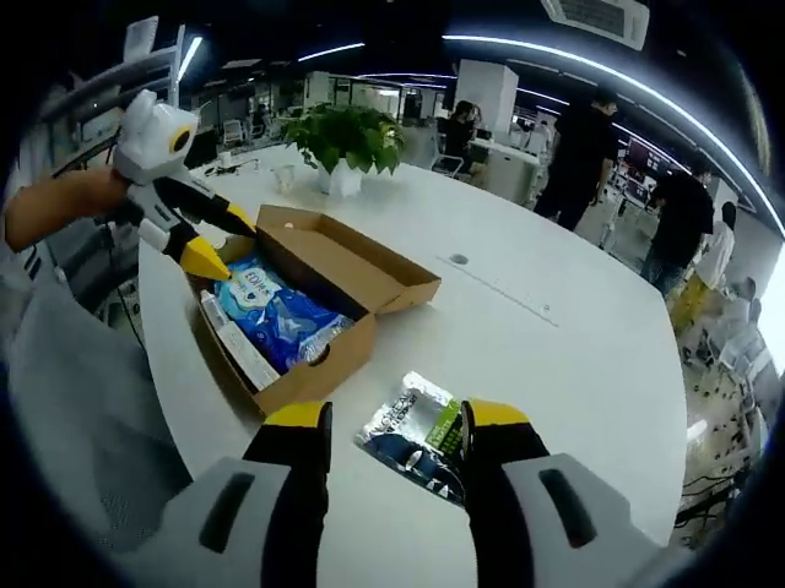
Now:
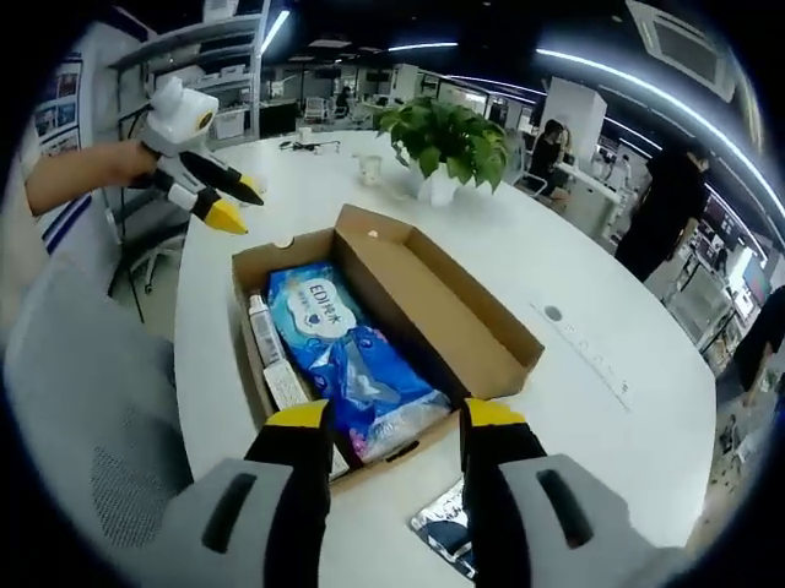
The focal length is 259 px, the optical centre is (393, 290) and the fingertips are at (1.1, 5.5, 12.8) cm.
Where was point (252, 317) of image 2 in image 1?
[203, 304]
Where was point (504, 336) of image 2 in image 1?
[403, 277]
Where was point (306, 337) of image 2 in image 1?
[246, 310]
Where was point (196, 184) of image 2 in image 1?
[169, 218]
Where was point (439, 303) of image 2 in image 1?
[347, 264]
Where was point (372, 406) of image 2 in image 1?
[297, 337]
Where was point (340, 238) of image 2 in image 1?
[262, 232]
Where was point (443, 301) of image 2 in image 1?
[351, 263]
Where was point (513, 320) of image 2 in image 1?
[410, 264]
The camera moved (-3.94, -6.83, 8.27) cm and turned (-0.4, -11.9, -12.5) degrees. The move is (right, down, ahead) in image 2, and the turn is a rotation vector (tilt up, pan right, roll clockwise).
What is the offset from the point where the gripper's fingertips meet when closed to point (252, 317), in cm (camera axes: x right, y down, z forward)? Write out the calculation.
Same point in image 1: (203, 304)
Lens distortion: too large to triangulate
Depth by eye: about 28.3 cm
Right of the camera: about -17.3 cm
Down from the camera: about 3.4 cm
From the fingertips = (right, down, depth) - fingertips = (-17.3, 3.4, 28.3) - (1.1, 5.5, 12.8) = (-18.4, -2.1, 15.5) cm
Between the fingers? no
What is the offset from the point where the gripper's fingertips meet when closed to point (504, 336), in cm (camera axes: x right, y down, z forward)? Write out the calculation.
Same point in image 1: (403, 277)
Lens distortion: small
Without the rotation = (403, 277) rotated by (0.4, 11.9, 12.5) degrees = (461, 283)
Parallax in y = 283 - 336 = -53 px
Pixels from centre = 283 - 290 = -7 px
Depth = (focal length * move down - pixels from centre * move ahead) / parallax = (259 * (-6.83) - (-7) * 8.27) / (-53) = (-1768.97 - (-57.89)) / (-53) = -1711.08 / (-53) = 32.3 cm
Right of the camera: about 15.0 cm
Down from the camera: about 6.3 cm
From the fingertips = (right, down, depth) - fingertips = (15.0, 6.3, 32.3) - (1.1, 5.5, 12.8) = (13.9, 0.8, 19.5) cm
Between the fingers? no
